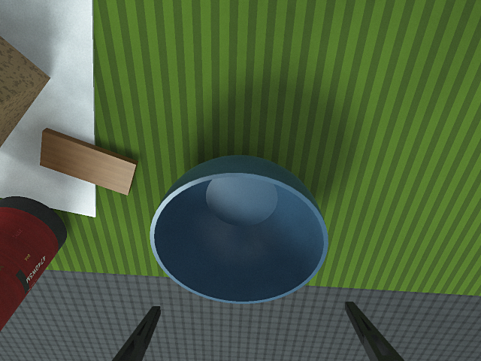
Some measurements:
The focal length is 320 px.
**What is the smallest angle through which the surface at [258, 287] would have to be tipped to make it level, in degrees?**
Roughly 85°

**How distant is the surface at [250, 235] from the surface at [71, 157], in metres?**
Roughly 0.151 m

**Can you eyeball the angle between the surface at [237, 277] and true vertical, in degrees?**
Roughly 13°

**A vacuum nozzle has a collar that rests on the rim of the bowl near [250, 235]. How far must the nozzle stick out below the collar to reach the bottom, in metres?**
Roughly 0.054 m

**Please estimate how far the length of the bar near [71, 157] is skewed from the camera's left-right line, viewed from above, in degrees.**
Roughly 23°

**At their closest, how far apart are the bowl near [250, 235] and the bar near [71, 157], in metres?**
Roughly 0.039 m

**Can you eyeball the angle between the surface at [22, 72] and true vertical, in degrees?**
Roughly 0°

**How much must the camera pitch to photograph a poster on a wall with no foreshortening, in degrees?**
Roughly 57°

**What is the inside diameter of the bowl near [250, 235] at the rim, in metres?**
Roughly 0.109 m

